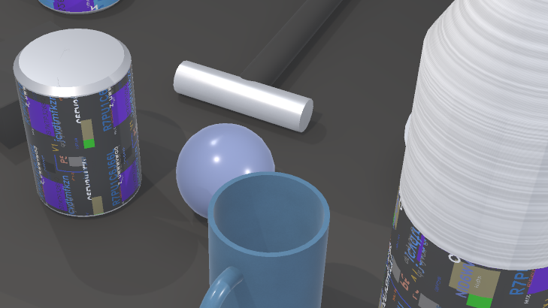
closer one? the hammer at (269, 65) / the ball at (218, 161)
ball
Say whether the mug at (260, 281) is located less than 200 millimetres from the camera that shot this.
nope
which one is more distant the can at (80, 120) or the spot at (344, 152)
spot at (344, 152)
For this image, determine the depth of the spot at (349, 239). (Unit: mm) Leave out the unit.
598
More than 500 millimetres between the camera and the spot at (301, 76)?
yep
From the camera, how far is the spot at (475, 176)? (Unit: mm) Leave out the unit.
347
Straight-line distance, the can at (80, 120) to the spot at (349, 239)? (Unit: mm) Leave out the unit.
195
